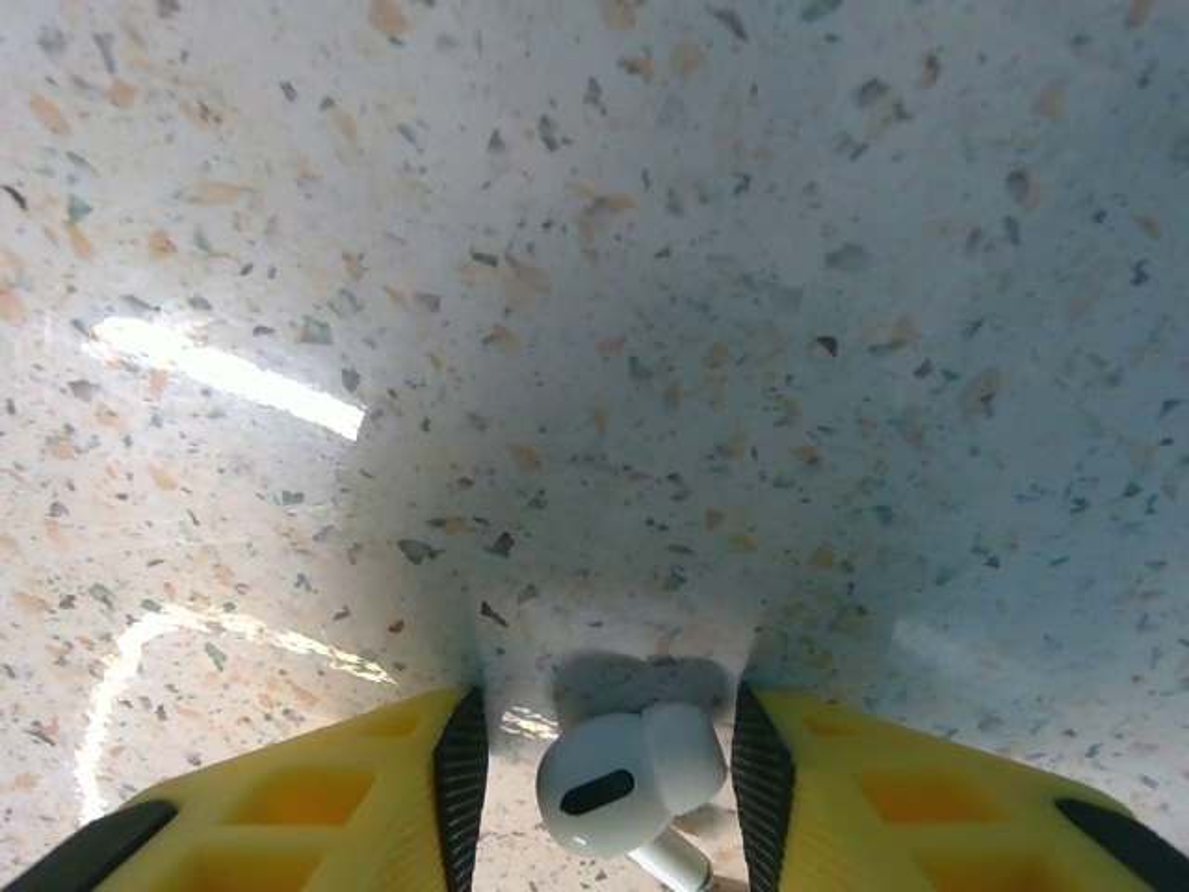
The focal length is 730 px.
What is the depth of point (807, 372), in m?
0.071
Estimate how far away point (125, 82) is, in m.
0.062
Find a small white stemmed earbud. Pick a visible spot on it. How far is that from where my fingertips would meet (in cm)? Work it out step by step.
Where the fingertips would meet: pixel (607, 723), depth ≈ 9.3 cm
Small white stemmed earbud: pixel (625, 772), depth ≈ 8.2 cm
Ahead = object depth - fingertip depth = 8.2 - 9.3 = -1.1 cm
Right of the fingertips ≈ 0.2 cm
Down from the fingertips ≈ 0.1 cm
Straight-line distance = √(ahead² + right² + down²) = √((-1.1)² + 0.2² + 0.1²) = 1.1 cm
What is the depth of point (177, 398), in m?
0.075
